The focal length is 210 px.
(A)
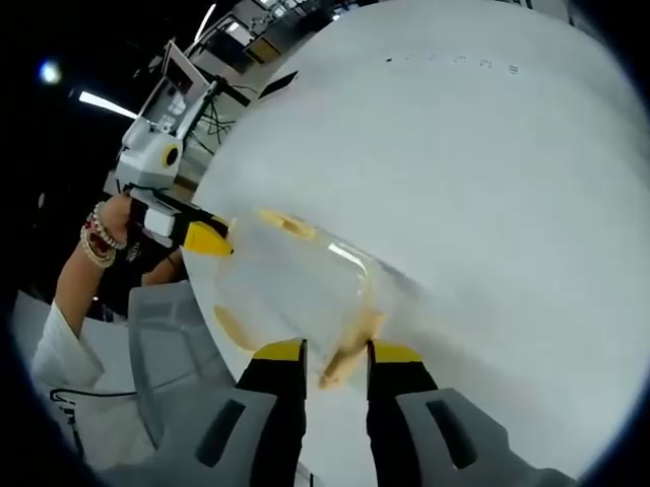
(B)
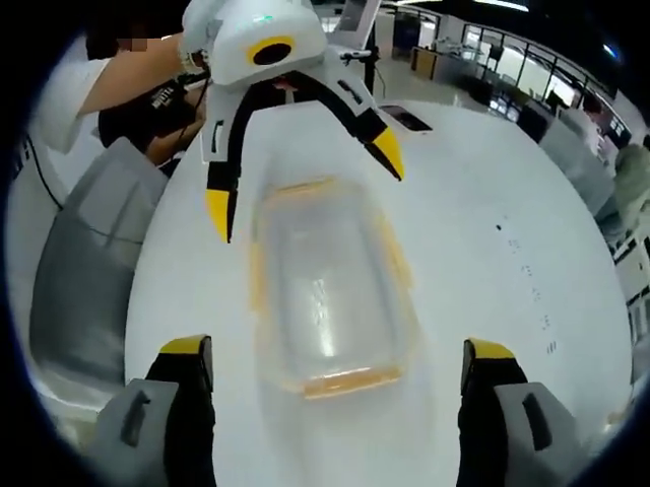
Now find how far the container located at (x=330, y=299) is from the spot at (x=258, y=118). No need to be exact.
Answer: roughly 500 mm
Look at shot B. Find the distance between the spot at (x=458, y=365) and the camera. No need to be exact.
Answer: roughly 174 mm
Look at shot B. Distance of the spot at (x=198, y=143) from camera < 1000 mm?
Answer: yes
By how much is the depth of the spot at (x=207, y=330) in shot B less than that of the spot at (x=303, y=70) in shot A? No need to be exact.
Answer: 224 mm
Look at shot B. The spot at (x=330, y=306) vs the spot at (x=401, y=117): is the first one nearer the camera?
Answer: yes
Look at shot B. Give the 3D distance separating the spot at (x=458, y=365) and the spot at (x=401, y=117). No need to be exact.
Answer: roughly 509 mm
